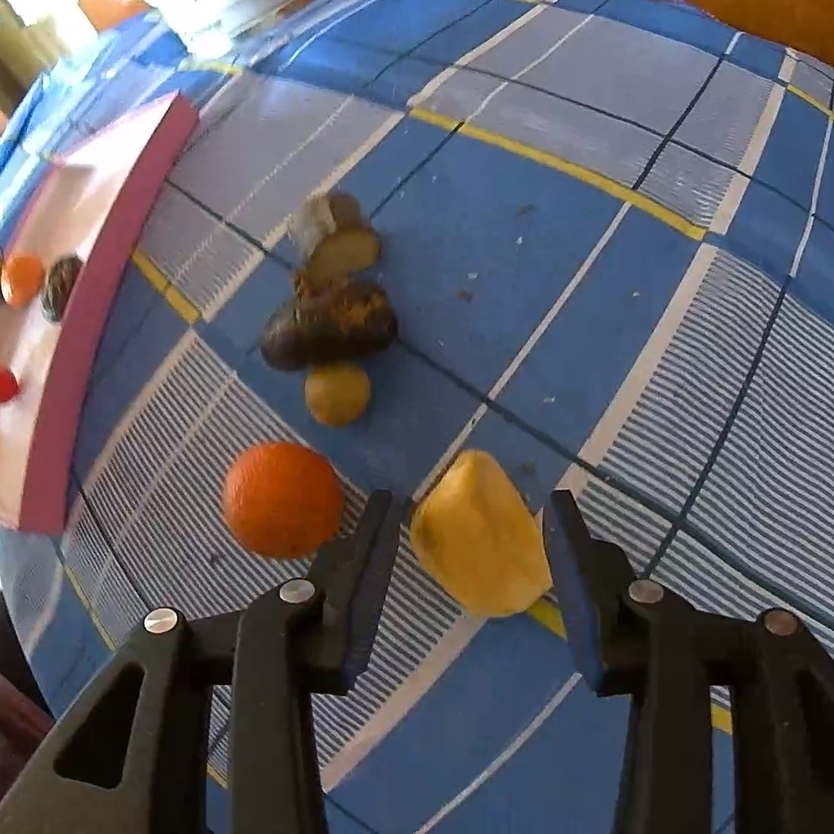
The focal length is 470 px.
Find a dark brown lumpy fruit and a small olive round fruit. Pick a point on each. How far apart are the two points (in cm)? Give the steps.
Dark brown lumpy fruit: pixel (327, 327), depth ≈ 14.4 cm
Small olive round fruit: pixel (338, 393), depth ≈ 15.2 cm
Offset across the image ≈ 2.1 cm
Depth offset = 15.2 − 14.4 = 0.8 cm
Distance = √(offset across the image² + depth offset²) = √(2.1² + 0.8²) = 2.2 cm
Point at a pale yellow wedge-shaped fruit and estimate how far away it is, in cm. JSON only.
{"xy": [480, 531], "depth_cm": 12.3}
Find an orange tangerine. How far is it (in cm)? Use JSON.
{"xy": [283, 498], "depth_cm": 12.5}
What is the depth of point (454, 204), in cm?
19.6
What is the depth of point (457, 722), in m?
0.122
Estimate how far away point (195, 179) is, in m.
0.235
